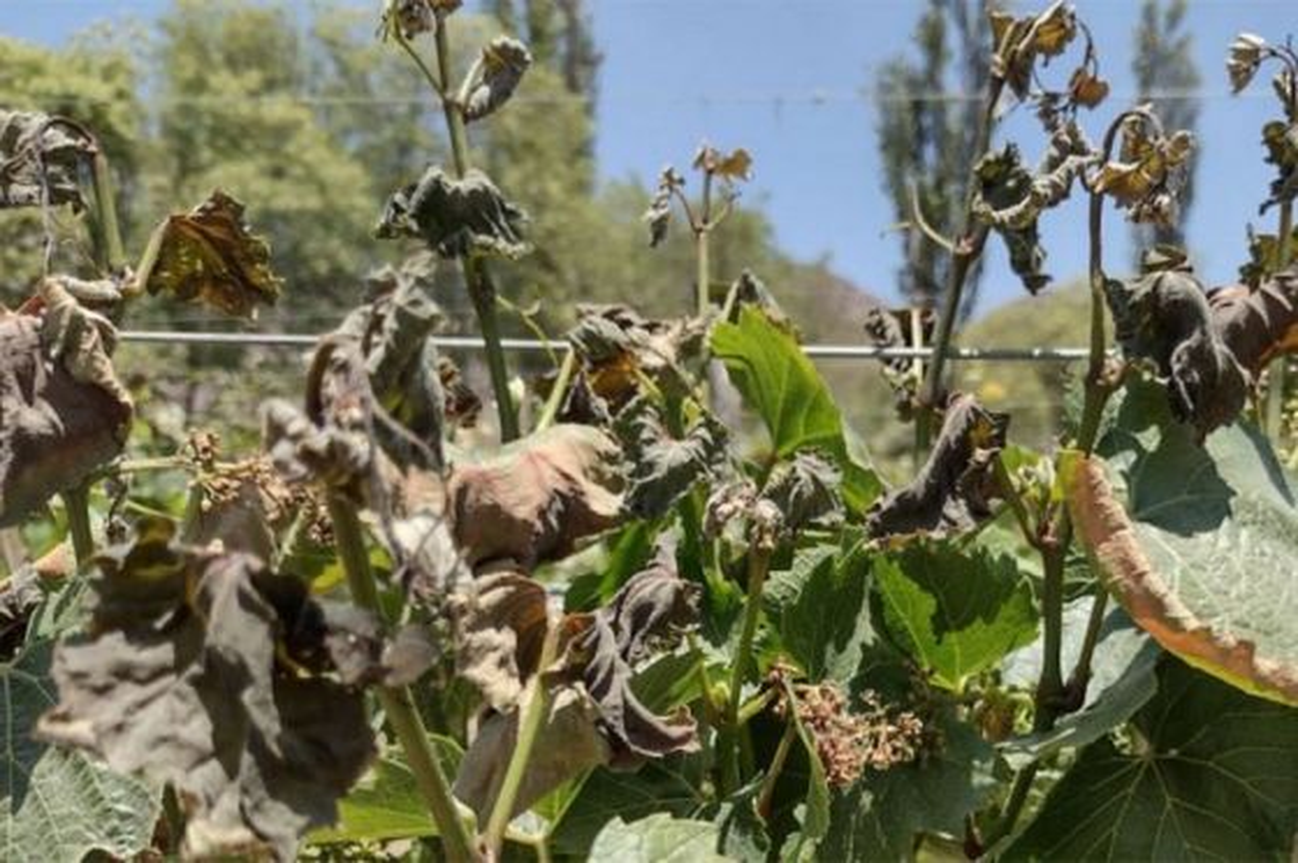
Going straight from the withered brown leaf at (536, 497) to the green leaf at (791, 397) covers 0.3 m.
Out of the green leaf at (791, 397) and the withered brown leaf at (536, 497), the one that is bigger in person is the green leaf.
